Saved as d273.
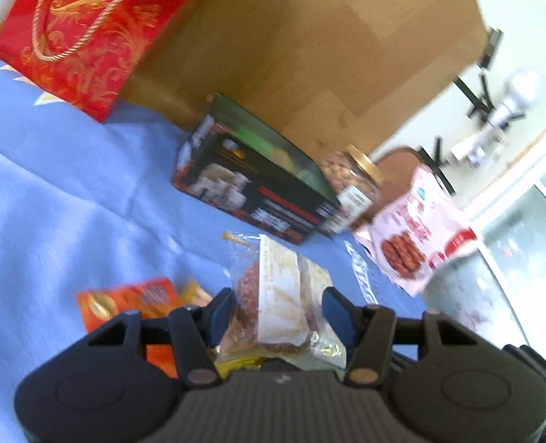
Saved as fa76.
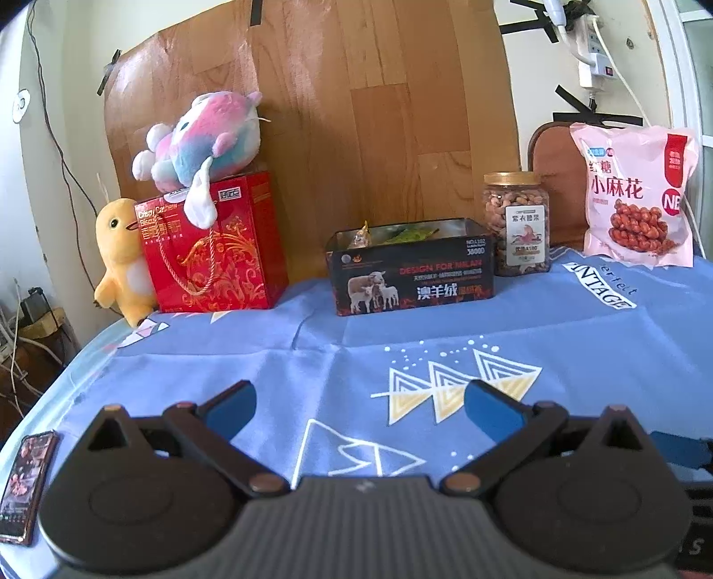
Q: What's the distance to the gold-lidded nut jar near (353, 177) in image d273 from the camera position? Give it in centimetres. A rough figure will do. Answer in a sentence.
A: Its depth is about 42 cm.
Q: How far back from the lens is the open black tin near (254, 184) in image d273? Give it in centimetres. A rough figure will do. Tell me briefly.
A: About 29 cm.
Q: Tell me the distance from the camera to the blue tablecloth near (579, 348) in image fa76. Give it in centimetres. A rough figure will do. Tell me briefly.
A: Looks like 26 cm.
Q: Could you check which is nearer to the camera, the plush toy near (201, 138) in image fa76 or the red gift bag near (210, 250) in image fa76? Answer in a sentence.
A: The plush toy is nearer.
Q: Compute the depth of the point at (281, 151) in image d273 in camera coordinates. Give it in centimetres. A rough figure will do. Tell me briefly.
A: 40 cm.
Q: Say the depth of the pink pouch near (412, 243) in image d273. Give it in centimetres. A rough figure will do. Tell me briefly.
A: Estimated at 52 cm.
